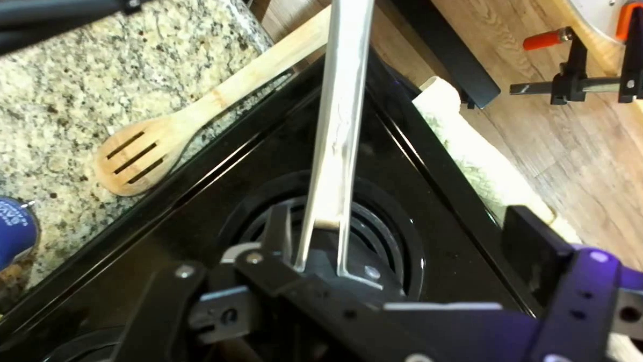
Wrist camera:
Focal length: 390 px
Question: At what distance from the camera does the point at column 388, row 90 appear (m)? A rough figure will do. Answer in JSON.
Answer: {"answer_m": 0.31}

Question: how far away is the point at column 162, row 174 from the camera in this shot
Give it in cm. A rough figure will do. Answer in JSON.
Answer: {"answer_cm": 37}

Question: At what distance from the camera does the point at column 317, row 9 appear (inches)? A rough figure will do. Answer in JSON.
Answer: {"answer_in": 46}

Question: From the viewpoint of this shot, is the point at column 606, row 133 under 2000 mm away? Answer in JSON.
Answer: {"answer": true}

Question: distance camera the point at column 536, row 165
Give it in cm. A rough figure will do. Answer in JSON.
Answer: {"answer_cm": 130}

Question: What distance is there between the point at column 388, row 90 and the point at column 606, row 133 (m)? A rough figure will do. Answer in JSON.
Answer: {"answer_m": 1.31}

